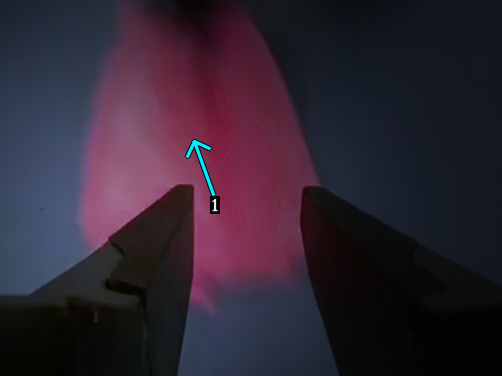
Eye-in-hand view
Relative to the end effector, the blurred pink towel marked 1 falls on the left.
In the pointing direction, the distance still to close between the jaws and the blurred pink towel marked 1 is 92 mm.
